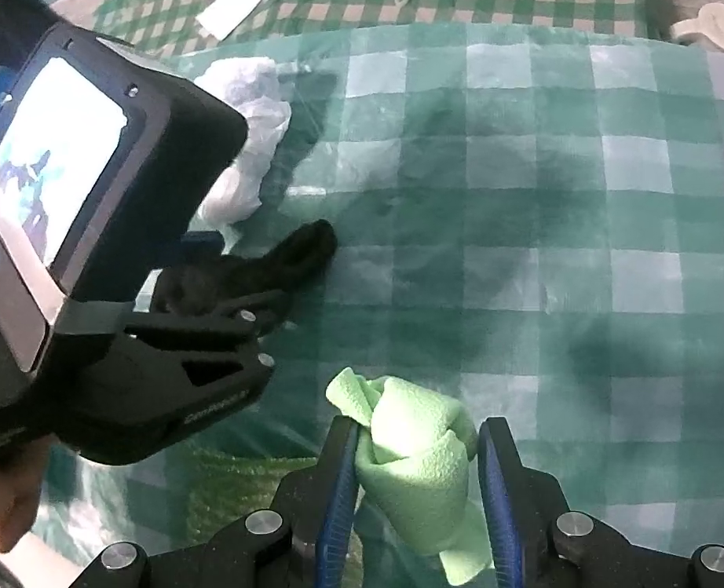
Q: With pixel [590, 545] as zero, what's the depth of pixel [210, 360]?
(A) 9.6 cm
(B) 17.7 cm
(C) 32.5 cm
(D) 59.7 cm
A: A
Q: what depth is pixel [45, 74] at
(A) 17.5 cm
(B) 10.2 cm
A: B
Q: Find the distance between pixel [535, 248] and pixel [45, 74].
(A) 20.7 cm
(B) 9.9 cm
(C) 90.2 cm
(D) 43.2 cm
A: A
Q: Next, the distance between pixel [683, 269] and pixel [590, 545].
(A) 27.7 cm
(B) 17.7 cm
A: B
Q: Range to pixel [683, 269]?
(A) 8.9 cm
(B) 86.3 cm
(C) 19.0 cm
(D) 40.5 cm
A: C
